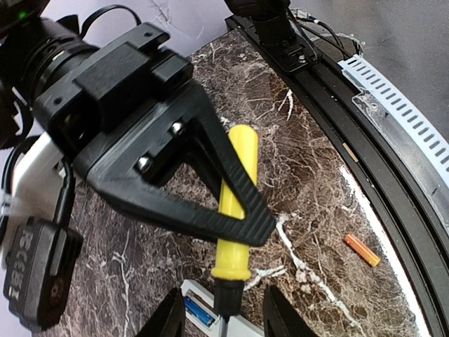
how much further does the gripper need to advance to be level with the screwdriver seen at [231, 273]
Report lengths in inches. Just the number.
0.4

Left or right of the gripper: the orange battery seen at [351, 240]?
right

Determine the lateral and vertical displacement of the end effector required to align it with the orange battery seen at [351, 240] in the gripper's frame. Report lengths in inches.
right: 4.9; down: 2.2

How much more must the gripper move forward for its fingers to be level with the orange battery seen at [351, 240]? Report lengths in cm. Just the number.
9.3

